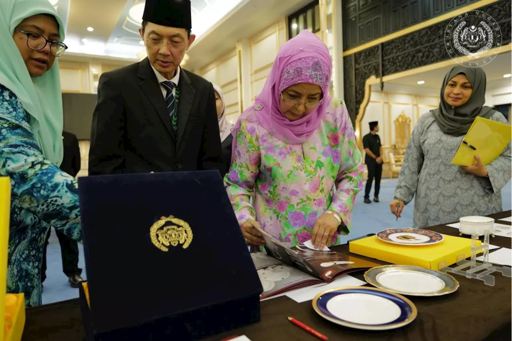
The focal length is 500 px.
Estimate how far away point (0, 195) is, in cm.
99.4
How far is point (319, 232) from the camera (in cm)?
163.4
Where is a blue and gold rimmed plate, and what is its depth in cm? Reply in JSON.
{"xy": [365, 308], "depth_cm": 113.9}
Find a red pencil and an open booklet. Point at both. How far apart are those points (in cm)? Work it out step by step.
Red pencil: pixel (307, 328), depth: about 107.5 cm
Open booklet: pixel (301, 267), depth: about 139.3 cm
Difference in the image plane: about 7.4 cm
Depth difference = 139.3 - 107.5 = 31.8 cm
Distance = sqrt(difference in the image plane^2 + depth difference^2) = sqrt(7.4^2 + 31.8^2) = 32.6 cm
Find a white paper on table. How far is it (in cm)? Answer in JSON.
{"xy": [321, 288], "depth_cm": 130.3}
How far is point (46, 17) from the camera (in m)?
1.48
